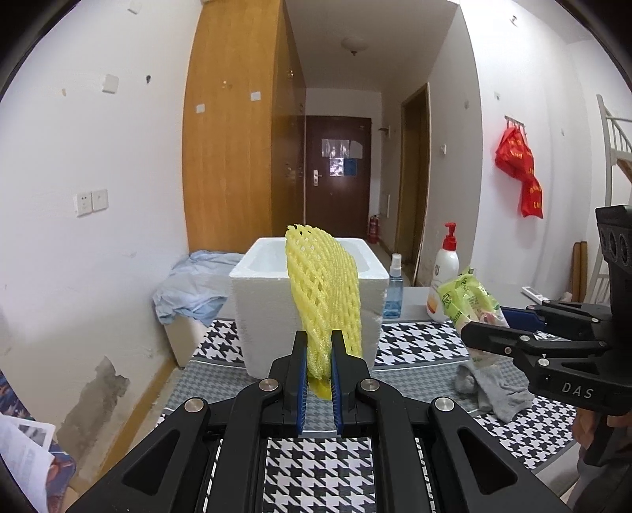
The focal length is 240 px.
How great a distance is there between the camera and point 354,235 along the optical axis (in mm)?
3980

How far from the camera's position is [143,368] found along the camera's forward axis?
0.94 meters

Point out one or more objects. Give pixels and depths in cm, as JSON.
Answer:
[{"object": "foam box", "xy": [269, 316], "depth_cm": 27.0}, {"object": "tabletop", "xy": [316, 466], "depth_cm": 19.8}]

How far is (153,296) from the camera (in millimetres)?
1047

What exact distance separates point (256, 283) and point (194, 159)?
140.7cm

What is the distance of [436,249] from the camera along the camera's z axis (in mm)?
1871

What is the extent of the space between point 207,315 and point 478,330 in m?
1.12

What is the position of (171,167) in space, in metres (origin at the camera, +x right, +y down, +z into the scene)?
(-0.861, -0.632, 1.141)

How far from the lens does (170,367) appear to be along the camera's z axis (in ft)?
3.88

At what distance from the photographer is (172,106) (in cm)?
98.4

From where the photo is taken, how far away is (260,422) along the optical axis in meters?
0.07

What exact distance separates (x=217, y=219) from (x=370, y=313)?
1376mm

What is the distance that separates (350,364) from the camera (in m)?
0.09

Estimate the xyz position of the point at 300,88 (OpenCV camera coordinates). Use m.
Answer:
(-0.214, -2.318, 2.369)

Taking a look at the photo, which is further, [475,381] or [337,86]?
[337,86]

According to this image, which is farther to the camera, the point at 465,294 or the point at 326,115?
the point at 326,115

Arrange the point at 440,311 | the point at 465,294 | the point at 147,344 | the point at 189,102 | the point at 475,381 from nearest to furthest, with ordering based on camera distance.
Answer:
1. the point at 465,294
2. the point at 475,381
3. the point at 440,311
4. the point at 147,344
5. the point at 189,102

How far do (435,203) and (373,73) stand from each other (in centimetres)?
218.7
